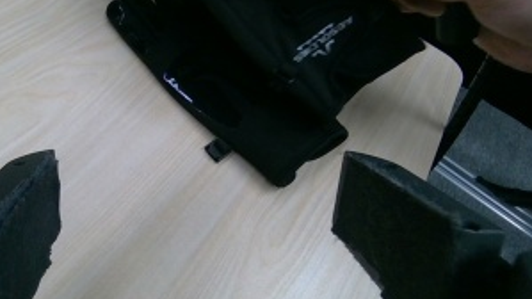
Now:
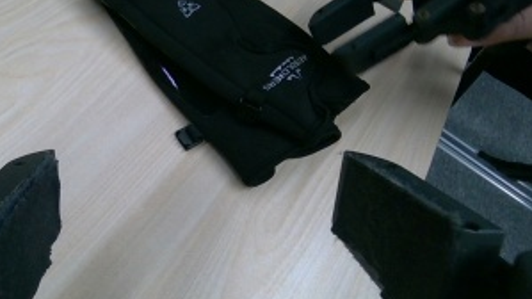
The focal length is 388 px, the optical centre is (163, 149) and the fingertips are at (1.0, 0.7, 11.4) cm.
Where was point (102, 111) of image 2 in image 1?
[121, 128]
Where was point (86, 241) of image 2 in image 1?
[104, 249]
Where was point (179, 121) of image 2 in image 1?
[206, 137]
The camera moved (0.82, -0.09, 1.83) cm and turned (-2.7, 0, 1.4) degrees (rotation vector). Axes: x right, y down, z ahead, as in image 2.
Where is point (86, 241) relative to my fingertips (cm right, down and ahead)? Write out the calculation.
Match in image 1: (104, 249)
Lens distortion: small
Corrected for the turn = (104, 249) rotated by (2.7, 0, -1.4) degrees = (107, 231)
Disparity in x = 107 − 86 = 21 px
Pixels from centre = 107 − 163 = -56 px
Depth = (focal length × move right − pixels from centre × move ahead) / disparity = (388 × 0.82 − (-56) × 1.83) / 21 = (318.16 − (-102.48)) / 21 = 420.64 / 21 = 20.0 cm
Right of the camera = (x − centre x) × depth / focal length = (86 − 163) × 20.0 / 388 = -4.0 cm
Down from the camera = (y − centre y) × depth / focal length = (241 − 149) × 20.0 / 388 = 4.7 cm
Offset = (right, down, depth) − fingertips = (-4.0, 4.7, 20.0) − (1.0, 0.7, 11.4) = (-5.0, 4.0, 8.6) cm
Between the fingers? no
